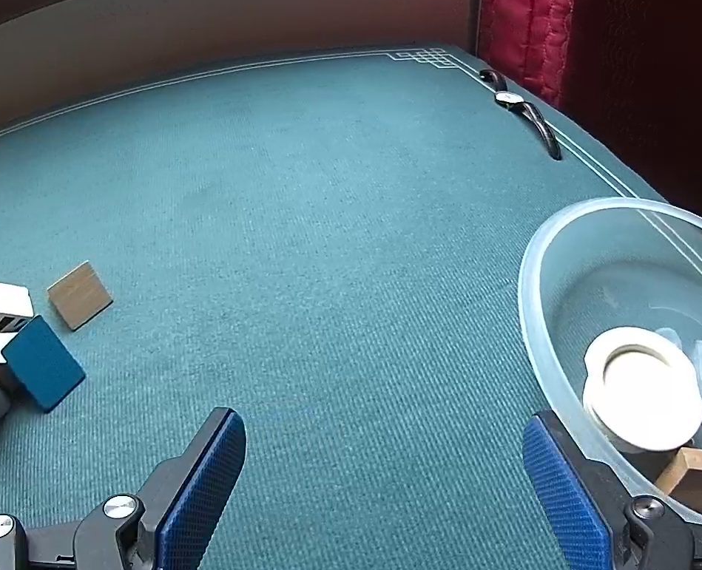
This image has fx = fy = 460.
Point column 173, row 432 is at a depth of 7.1in.
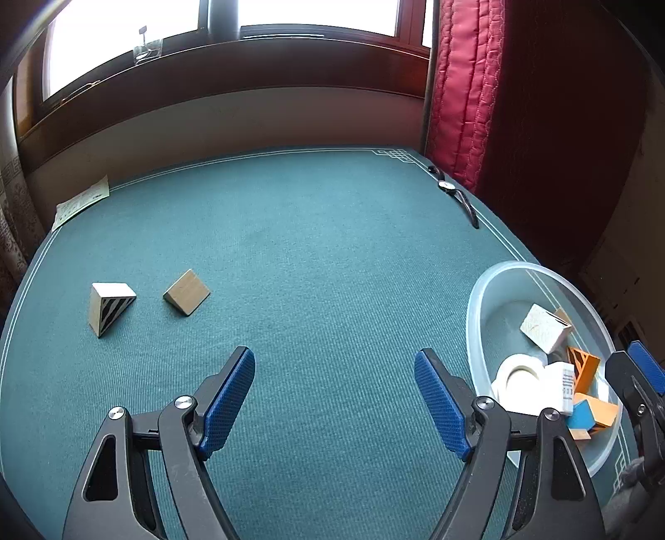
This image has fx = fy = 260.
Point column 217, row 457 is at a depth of 4.7in.
